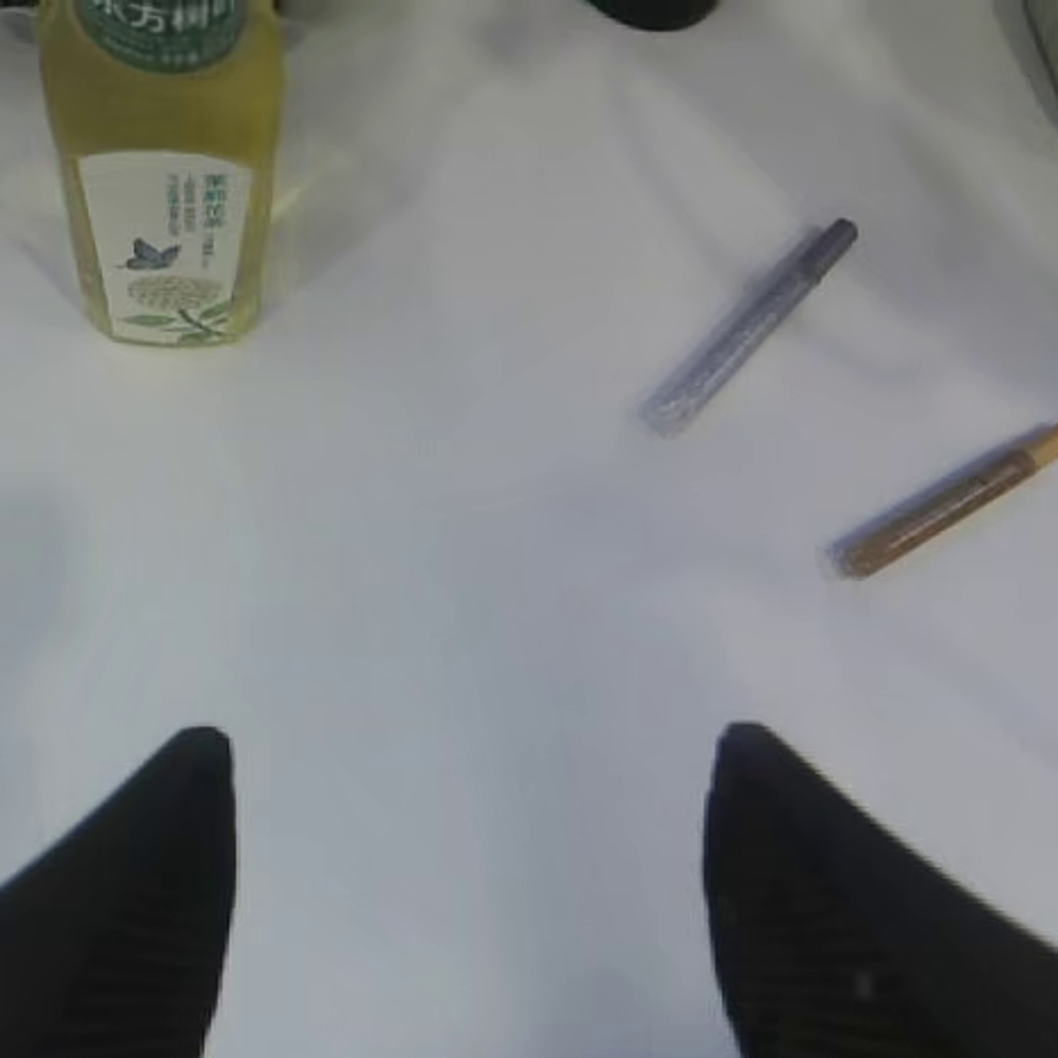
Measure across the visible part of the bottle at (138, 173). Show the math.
Physical size ≈ 5.6 cm
Opposite edges: (60, 173), (275, 173)
Apparent size = 275 − 60 = 215 px
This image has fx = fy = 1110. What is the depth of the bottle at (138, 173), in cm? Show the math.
Distance from the camera = focal length × physical size / apparent size = 1110 × 5.6 / 215 = 28.9 cm
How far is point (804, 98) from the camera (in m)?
0.50
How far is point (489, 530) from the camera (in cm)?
41.0
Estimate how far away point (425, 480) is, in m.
0.41
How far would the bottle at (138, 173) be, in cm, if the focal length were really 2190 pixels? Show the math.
Distance from the camera = focal length × physical size / apparent size = 2190 × 5.6 / 215 = 57.0 cm
